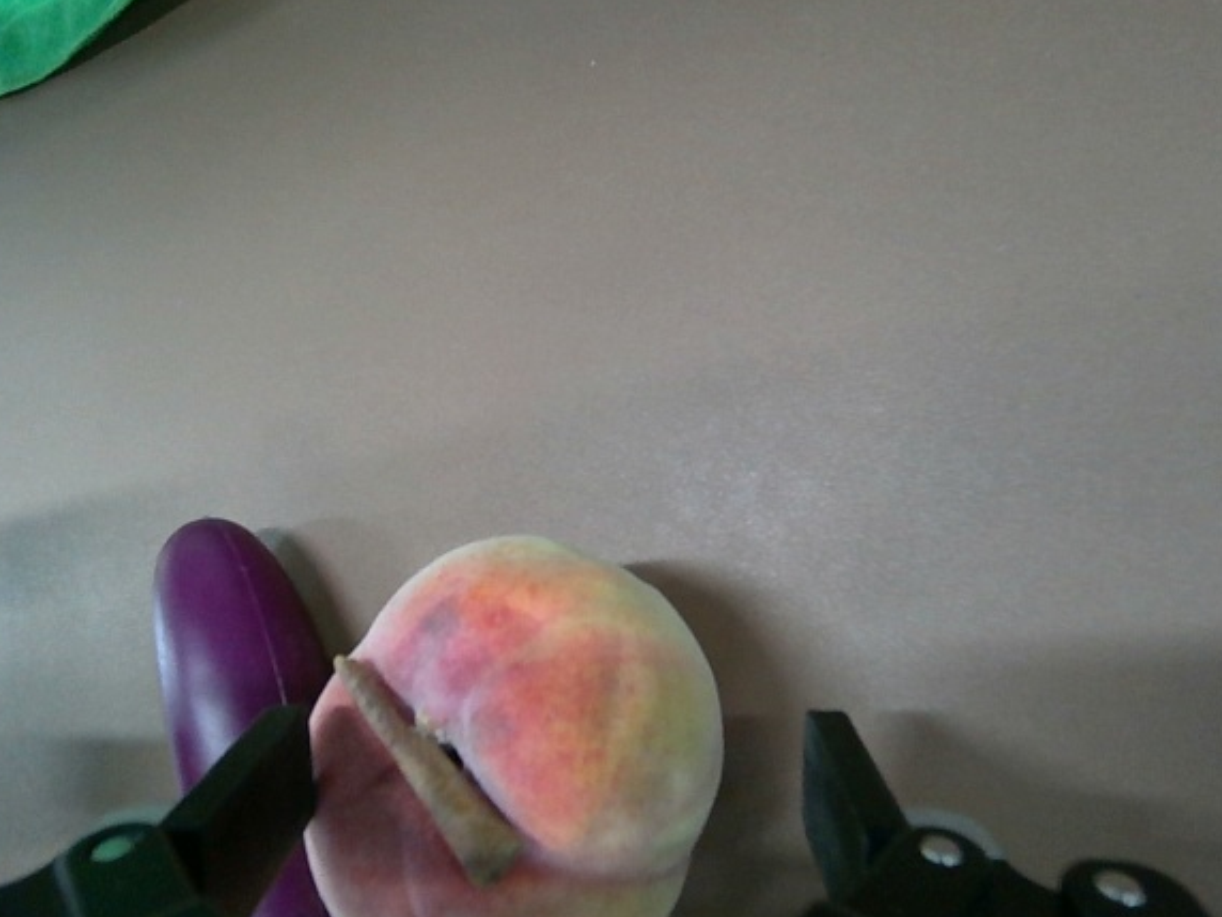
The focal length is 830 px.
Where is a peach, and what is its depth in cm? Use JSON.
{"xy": [524, 653], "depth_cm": 13.6}
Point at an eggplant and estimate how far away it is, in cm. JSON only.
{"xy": [240, 648], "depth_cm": 20.4}
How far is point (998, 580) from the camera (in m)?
0.162
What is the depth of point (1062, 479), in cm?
16.0
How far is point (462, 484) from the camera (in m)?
0.222
